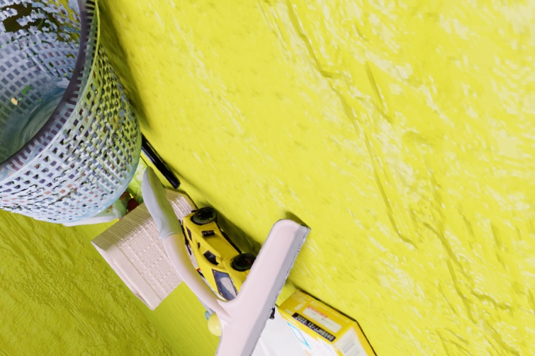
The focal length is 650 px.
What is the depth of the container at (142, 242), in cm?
74.9
